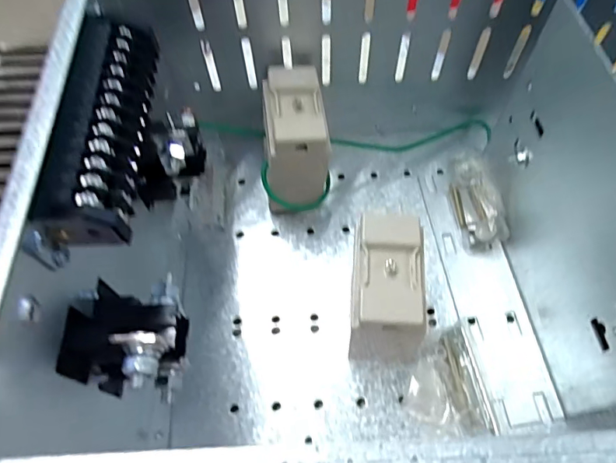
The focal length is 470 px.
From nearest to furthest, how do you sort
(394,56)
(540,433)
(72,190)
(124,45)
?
(72,190), (124,45), (540,433), (394,56)

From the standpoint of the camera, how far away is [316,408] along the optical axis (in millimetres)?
282

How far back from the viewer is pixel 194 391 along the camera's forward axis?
0.933ft

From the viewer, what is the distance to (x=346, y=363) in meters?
0.293

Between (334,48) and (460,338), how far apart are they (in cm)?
19.8

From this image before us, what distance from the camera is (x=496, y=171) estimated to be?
0.993ft

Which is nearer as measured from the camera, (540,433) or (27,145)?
(27,145)

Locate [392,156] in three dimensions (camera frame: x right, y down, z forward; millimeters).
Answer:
(65, -57, 359)

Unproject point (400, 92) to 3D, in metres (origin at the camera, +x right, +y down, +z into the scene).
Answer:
(0.066, -0.099, 0.334)

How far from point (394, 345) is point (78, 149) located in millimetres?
208

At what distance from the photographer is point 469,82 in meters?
0.325

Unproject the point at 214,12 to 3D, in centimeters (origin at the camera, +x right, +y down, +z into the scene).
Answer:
(-5.4, -12.7, 27.1)

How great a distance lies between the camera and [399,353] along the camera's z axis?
0.291 meters

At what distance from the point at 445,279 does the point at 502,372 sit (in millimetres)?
66

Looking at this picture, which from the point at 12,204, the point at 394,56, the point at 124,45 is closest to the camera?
the point at 12,204

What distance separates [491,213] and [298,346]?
0.156 metres

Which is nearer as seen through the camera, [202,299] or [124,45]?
[124,45]

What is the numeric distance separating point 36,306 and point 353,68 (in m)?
0.235

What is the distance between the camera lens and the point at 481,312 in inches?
11.91

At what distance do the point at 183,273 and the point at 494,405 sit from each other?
210 mm

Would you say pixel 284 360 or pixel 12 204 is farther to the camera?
pixel 284 360

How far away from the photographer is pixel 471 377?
27.9 cm

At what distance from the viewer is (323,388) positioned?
0.287 metres
